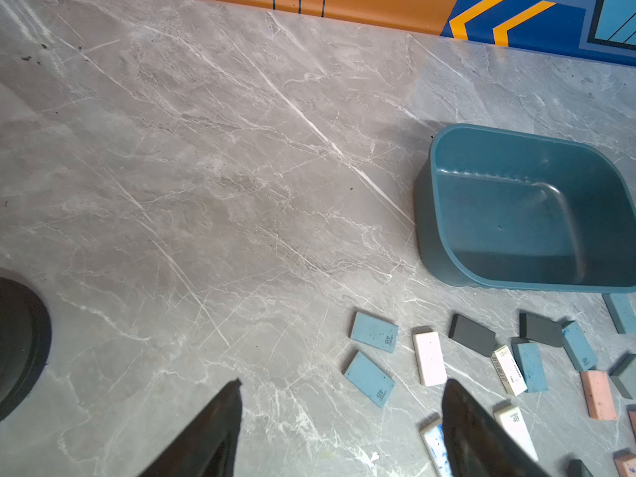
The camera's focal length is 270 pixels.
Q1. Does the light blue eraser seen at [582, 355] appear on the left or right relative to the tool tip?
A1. right

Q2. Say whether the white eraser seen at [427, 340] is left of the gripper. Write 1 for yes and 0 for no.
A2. 0

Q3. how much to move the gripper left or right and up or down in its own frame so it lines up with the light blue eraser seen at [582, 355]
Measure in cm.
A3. It's 25.9 cm to the right and 15.1 cm down.

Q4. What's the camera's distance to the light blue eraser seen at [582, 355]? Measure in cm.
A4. 29.8 cm.

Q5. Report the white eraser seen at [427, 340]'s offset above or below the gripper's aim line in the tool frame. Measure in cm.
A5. In the end effector's frame, the vertical correction needed to align with the white eraser seen at [427, 340] is 11.6 cm down.

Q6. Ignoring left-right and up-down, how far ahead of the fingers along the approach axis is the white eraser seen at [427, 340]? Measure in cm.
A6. Still 13.7 cm.

